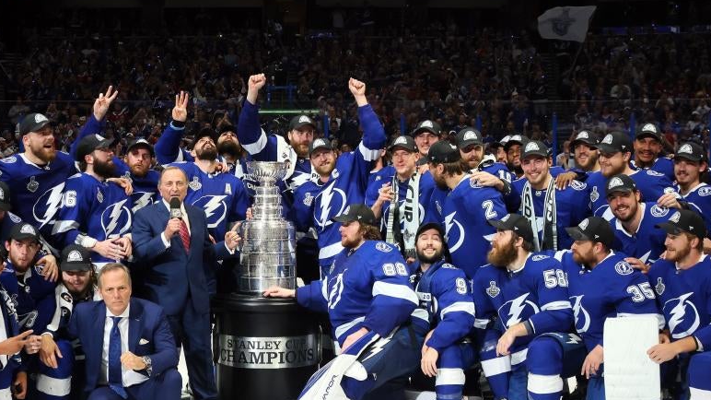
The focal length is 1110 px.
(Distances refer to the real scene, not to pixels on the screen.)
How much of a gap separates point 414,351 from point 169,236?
1598 millimetres

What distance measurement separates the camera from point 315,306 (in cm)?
673

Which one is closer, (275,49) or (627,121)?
(627,121)

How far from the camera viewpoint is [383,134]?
788 cm

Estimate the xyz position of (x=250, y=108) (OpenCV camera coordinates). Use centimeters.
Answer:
(-76, -66, 802)

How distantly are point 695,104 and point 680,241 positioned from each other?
9.92 metres

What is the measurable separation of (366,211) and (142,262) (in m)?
1.40

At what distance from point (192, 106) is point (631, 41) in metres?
12.7

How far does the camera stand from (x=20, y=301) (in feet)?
19.8

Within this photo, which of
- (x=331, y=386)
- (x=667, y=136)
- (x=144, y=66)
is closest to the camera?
(x=331, y=386)

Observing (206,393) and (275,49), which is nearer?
(206,393)

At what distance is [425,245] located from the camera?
6.78 metres

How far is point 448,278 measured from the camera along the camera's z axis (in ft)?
21.6

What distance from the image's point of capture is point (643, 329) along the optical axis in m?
5.71

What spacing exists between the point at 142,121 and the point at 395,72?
11.2 metres

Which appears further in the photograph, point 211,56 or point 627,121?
point 211,56

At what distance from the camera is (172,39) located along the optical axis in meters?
26.6

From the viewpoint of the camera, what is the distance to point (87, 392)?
6.02 m

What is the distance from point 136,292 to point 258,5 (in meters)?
23.0

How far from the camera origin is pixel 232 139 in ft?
26.7

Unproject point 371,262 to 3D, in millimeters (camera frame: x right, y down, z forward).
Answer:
(94, 363, 6470)

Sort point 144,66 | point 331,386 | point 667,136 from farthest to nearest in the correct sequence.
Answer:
point 144,66 → point 667,136 → point 331,386

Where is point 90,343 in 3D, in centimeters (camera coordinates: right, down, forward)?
(-144, 78, 597)
